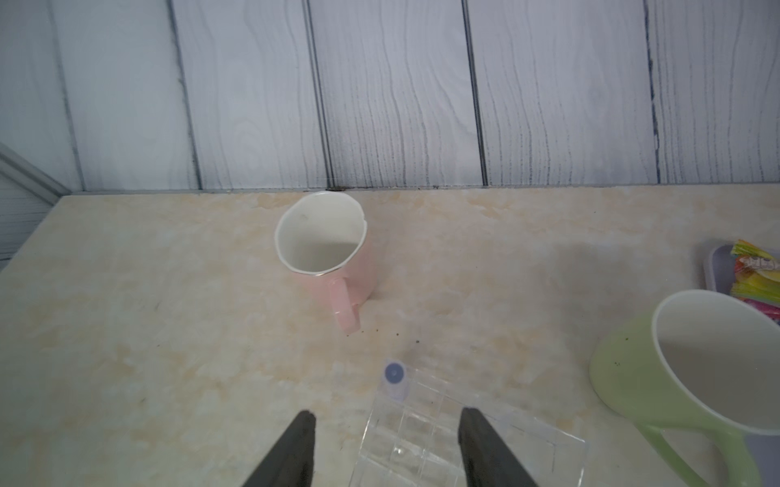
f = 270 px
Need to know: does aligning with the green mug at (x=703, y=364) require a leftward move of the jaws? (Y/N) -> N.
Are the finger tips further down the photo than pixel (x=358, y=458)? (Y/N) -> N.
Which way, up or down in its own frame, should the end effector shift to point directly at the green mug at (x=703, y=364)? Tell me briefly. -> It's down.
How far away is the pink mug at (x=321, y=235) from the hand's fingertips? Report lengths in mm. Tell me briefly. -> I'd put it at 202 mm.
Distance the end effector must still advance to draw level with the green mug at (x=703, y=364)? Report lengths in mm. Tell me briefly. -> 96 mm from the fingertips.
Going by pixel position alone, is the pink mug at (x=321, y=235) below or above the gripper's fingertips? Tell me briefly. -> In the photo, the pink mug at (x=321, y=235) is above the gripper's fingertips.
